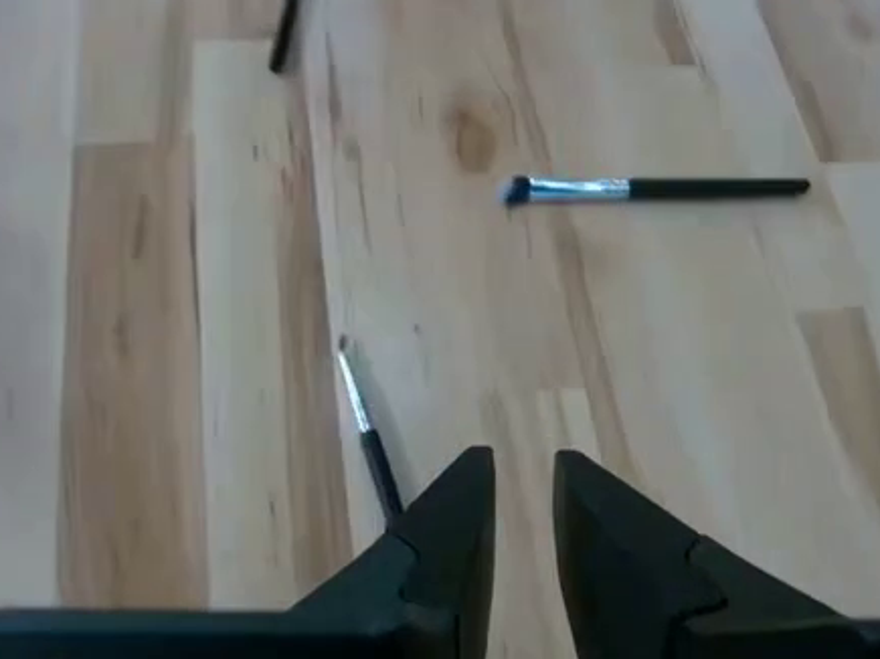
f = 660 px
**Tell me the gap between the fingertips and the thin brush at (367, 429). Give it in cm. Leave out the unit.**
11.8

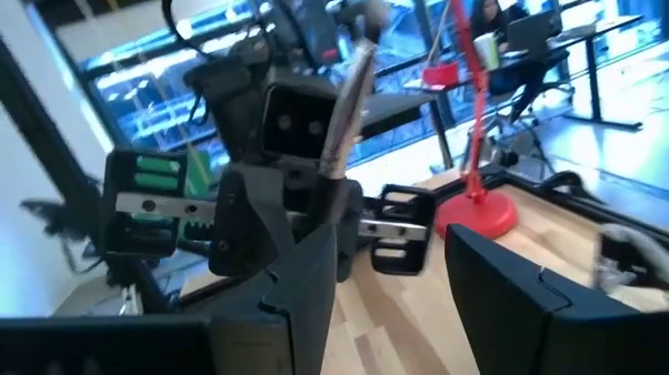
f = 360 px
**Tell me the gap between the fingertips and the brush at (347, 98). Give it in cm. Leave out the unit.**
8.9

